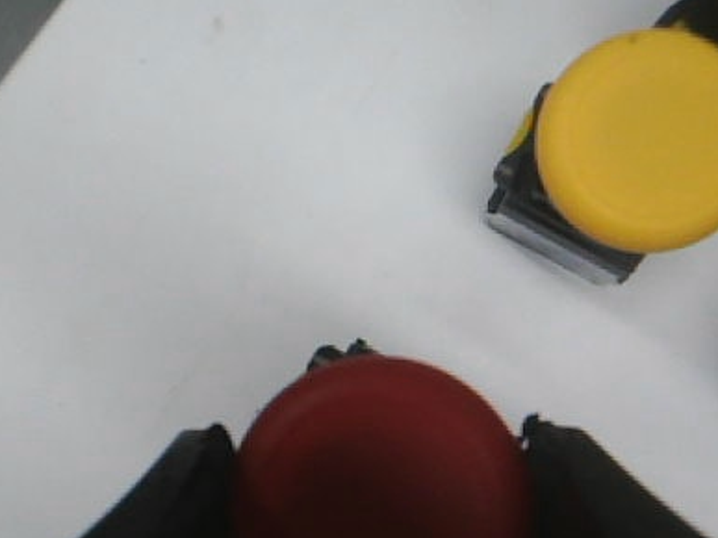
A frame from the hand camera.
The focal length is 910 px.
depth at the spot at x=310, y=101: 235mm
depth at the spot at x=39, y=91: 237mm
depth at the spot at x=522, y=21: 235mm
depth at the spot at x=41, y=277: 233mm
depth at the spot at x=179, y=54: 237mm
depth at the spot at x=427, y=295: 230mm
